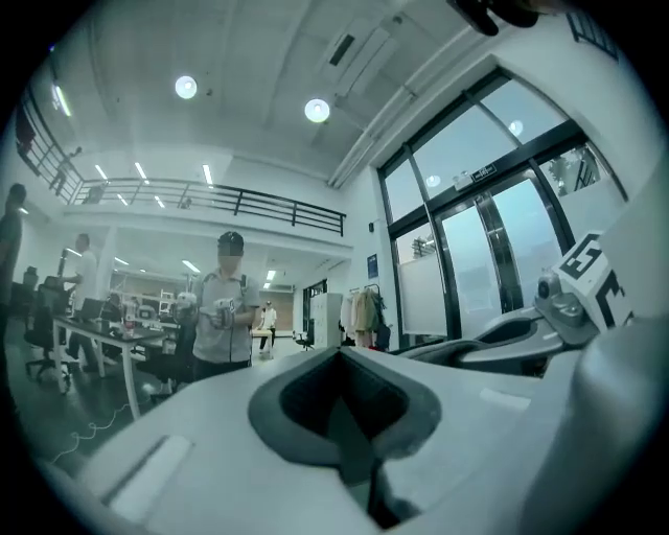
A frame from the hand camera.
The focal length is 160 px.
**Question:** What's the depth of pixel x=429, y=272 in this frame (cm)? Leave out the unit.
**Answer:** 213.6

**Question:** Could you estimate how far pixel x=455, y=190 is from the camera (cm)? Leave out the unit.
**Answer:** 171.2

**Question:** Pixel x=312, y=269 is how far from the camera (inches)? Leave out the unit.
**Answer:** 179.9

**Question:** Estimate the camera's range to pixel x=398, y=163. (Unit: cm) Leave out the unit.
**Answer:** 281.4

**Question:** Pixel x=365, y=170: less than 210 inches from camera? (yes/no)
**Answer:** Yes

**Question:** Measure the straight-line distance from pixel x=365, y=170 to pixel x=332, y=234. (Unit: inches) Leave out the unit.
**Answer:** 66.6

